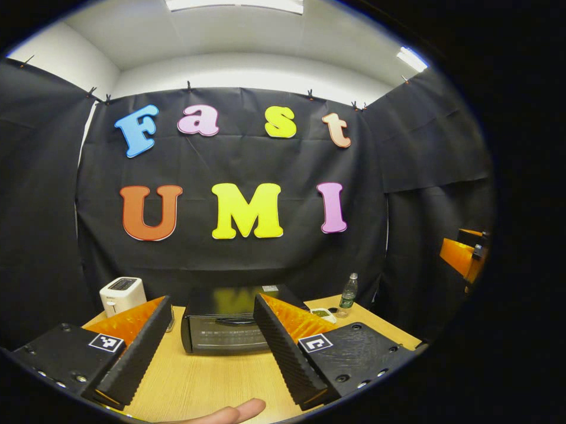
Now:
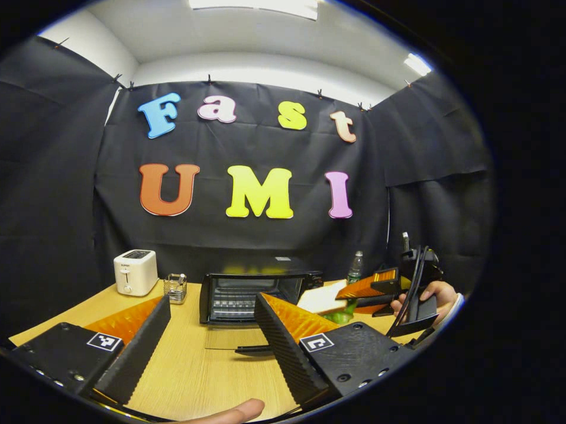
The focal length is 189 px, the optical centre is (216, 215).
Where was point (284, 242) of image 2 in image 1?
[274, 261]
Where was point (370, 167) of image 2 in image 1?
[367, 172]
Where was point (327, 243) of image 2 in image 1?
[322, 257]
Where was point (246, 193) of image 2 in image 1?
[233, 212]
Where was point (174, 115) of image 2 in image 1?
[152, 130]
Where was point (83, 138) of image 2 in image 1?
[60, 163]
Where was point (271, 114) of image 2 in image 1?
[257, 122]
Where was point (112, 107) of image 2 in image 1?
[89, 125]
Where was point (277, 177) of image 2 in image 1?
[264, 194]
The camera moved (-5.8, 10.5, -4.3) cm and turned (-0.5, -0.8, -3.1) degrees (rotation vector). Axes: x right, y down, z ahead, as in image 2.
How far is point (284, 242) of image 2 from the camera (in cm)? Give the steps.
Match in image 1: (274, 261)
Lens distortion: too large to triangulate
Depth by eye ≈ 85.3 cm
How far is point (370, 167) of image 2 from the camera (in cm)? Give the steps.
Match in image 1: (367, 172)
Lens distortion: too large to triangulate
Depth by eye ≈ 80.5 cm
